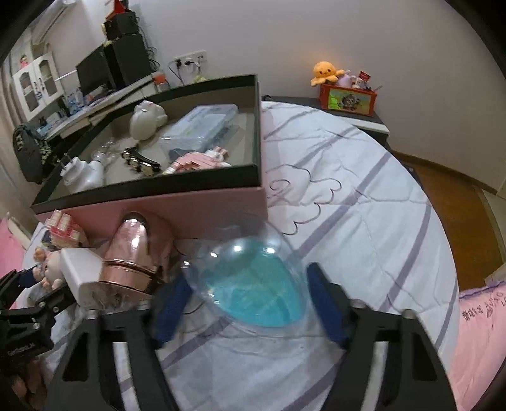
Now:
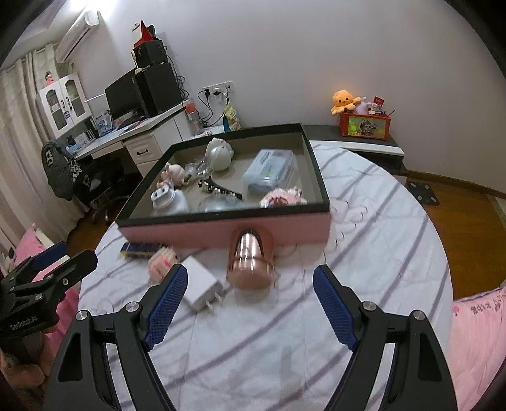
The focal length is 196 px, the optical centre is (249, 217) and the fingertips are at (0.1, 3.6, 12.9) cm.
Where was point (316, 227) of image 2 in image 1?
[242, 210]
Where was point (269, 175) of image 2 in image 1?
[193, 134]
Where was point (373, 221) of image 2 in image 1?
[351, 204]
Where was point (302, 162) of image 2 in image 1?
[251, 120]
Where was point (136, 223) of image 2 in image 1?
[47, 207]
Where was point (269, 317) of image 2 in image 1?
[164, 351]
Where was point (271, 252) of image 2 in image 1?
[161, 253]
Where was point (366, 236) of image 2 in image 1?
[337, 227]
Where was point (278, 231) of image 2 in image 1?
[177, 216]
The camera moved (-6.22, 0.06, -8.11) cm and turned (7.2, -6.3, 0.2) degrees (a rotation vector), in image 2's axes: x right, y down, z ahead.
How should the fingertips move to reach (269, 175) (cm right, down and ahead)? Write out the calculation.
Match in image 1: (193, 134)
Lens distortion: too large to triangulate
Depth ~ 26.3 cm
Right of the camera = (x - centre x) * depth / focal length = (269 - 249) * 26.3 / 196 = 2.7 cm
Down from the camera = (y - centre y) * depth / focal length = (175 - 217) * 26.3 / 196 = -5.6 cm
From the fingertips = (right, down, depth) - fingertips = (2.7, -5.6, 26.3) - (0.1, 3.6, 12.9) = (2.6, -9.2, 13.4) cm
Would closing now pinch that exact spot? no
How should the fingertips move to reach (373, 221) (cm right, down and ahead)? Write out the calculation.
Match in image 1: (351, 204)
Lens distortion: too large to triangulate
Depth ~ 21.2 cm
Right of the camera ~ 15.8 cm
Down from the camera ~ 0.6 cm
From the fingertips = (right, down, depth) - fingertips = (15.8, 0.6, 21.2) - (0.1, 3.6, 12.9) = (15.7, -3.0, 8.3) cm
Would closing now pinch that exact spot? no
